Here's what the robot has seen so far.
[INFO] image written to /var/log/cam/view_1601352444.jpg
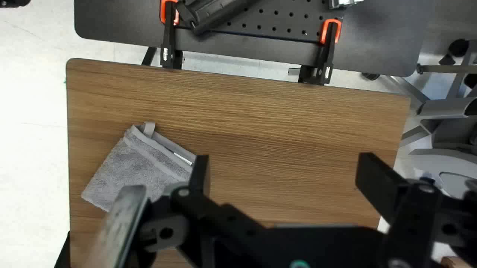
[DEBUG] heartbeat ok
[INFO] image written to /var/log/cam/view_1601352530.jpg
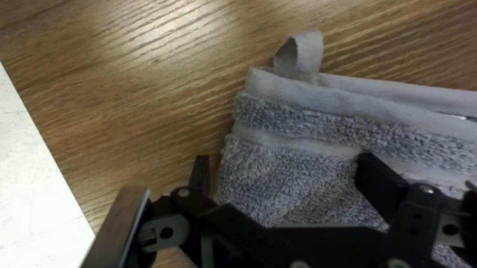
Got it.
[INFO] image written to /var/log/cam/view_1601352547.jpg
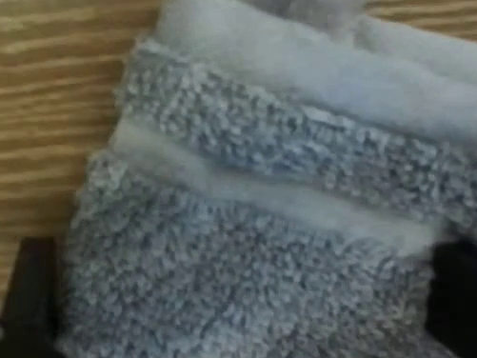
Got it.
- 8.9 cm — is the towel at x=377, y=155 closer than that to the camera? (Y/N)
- N
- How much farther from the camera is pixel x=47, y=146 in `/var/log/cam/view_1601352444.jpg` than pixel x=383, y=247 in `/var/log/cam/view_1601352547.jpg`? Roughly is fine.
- 104 cm
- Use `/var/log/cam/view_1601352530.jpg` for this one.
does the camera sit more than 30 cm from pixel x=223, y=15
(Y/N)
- N
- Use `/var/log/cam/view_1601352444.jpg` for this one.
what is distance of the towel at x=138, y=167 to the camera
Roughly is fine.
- 49 cm
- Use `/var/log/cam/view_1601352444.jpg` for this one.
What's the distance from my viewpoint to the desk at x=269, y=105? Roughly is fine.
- 50 cm
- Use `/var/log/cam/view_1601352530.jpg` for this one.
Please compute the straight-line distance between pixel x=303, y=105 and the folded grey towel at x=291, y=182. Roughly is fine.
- 4 cm
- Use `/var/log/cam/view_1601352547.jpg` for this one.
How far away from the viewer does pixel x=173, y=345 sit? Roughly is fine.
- 16 cm
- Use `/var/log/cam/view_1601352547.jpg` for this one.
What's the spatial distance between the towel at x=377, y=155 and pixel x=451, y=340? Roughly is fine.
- 4 cm
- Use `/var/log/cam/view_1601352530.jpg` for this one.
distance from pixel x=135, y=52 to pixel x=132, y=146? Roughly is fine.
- 5 cm
